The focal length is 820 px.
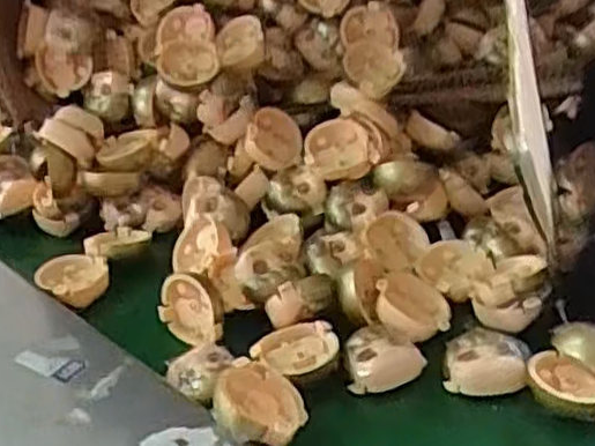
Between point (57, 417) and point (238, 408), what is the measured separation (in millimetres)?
107

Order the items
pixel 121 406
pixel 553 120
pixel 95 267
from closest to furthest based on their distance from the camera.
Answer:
pixel 121 406, pixel 95 267, pixel 553 120

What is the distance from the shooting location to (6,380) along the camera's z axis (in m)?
0.473

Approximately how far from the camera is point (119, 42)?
0.669 m

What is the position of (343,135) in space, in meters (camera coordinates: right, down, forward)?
(0.035, -0.067, 0.626)

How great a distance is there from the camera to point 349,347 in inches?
19.19

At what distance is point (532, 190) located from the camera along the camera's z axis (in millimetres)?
422

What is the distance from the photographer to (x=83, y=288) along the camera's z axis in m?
0.568

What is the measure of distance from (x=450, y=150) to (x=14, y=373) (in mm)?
374

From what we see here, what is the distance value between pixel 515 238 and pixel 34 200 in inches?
14.78

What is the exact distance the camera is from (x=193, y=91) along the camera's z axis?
2.057 feet

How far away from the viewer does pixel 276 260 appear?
541 mm

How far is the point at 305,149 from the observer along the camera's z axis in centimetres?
62.9

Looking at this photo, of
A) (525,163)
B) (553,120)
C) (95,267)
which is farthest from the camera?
(553,120)

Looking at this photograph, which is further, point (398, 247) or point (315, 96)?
point (315, 96)

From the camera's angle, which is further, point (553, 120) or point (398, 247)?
point (553, 120)

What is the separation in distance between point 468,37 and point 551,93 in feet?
0.286

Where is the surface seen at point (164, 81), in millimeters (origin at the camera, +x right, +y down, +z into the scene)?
(-101, -107, 618)

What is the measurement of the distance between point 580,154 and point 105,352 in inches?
14.69

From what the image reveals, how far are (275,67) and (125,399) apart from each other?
31.8cm

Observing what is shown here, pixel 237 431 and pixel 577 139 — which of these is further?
pixel 577 139

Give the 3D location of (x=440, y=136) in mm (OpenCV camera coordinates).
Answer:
(115, -69, 656)

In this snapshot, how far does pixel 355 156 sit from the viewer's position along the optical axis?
61.4 cm
